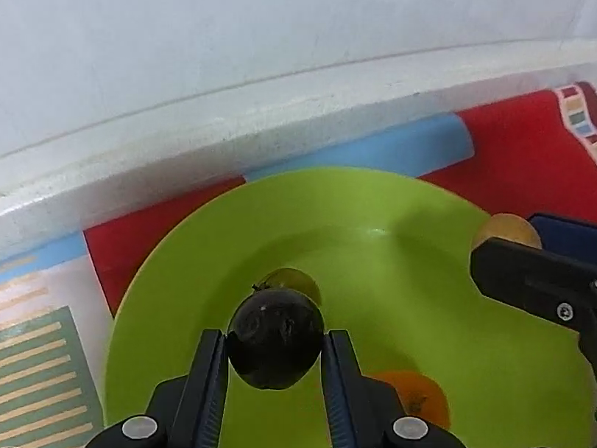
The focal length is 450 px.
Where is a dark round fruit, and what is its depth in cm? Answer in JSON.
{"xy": [277, 345], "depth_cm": 10.9}
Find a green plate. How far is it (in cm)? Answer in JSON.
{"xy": [514, 340], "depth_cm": 19.0}
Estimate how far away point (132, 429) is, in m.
0.076
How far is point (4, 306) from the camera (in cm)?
18.1
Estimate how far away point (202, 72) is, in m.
0.193
